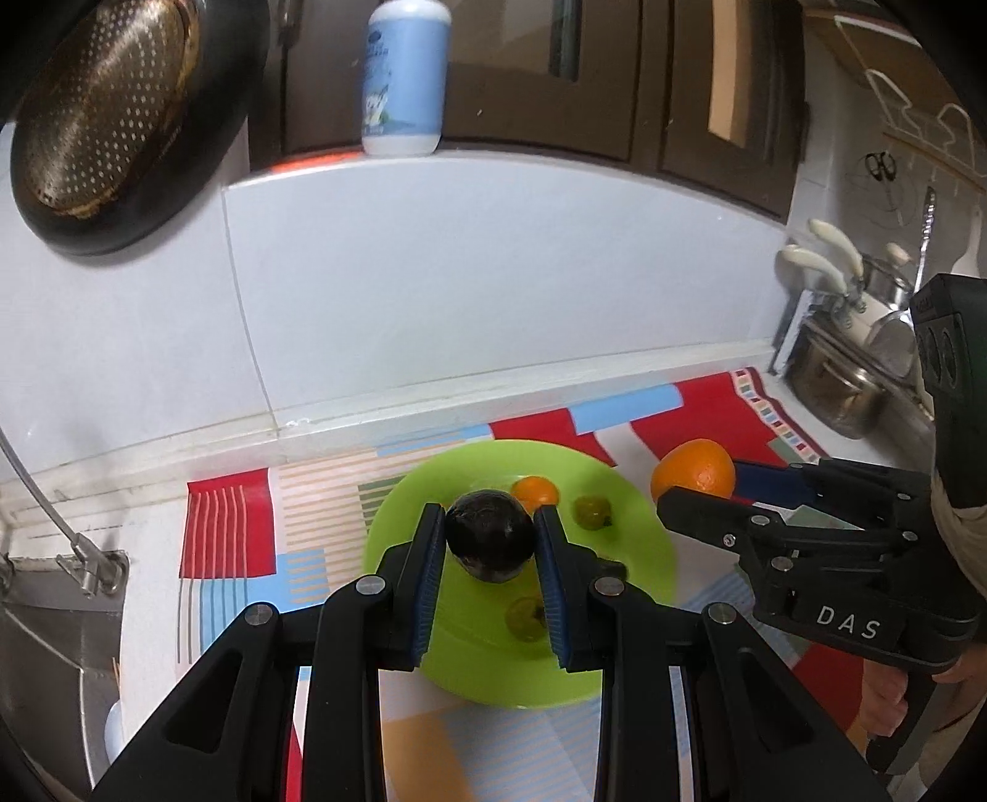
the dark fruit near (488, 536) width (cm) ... 2.5
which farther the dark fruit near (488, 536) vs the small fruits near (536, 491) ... small fruits
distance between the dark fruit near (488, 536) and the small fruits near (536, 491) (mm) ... 175
